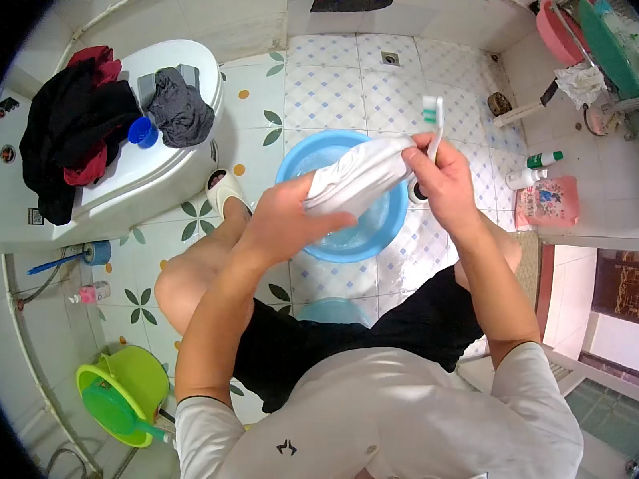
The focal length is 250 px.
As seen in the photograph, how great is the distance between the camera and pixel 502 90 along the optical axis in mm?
890

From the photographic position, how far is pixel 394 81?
32.46 inches

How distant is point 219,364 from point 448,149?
0.36m

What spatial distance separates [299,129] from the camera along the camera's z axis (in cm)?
78.6

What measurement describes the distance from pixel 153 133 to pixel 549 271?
1.70m

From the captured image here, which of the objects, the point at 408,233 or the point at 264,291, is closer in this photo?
the point at 264,291

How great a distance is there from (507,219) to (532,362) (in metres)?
0.94

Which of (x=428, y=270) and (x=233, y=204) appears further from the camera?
(x=428, y=270)

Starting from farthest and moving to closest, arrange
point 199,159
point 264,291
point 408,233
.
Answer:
point 408,233, point 264,291, point 199,159

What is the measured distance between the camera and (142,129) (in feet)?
1.02

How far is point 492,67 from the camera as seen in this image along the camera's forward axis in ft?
2.80

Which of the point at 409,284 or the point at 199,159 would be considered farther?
the point at 409,284

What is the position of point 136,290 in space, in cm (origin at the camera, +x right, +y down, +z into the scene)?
(-67.8, 18.1, 70.2)

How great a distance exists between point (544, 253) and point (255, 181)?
144.6 cm

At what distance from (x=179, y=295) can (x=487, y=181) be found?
1.13 m

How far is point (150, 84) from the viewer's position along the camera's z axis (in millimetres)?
286

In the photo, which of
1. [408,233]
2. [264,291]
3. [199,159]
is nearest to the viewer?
[199,159]

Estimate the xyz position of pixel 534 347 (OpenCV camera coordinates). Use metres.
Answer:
(0.288, 0.147, 0.212)

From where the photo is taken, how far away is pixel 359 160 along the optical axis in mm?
263

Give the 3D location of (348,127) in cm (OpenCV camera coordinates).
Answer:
(9.8, -39.8, 80.1)

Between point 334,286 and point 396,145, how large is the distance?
2.049ft

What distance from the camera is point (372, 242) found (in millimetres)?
715

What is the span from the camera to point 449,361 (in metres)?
0.43
